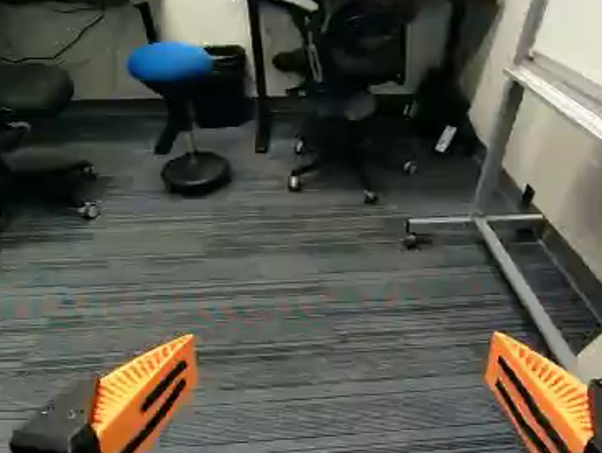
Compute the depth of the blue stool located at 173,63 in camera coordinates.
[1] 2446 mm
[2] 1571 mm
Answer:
2
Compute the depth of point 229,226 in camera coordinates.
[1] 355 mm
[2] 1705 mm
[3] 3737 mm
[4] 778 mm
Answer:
2
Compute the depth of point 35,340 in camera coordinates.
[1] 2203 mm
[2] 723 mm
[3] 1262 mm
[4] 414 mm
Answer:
3
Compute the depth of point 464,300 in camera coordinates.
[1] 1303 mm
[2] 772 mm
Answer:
1
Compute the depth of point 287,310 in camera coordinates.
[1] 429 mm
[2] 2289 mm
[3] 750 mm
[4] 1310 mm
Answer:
4
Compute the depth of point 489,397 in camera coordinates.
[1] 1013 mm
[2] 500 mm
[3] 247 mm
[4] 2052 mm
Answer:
1
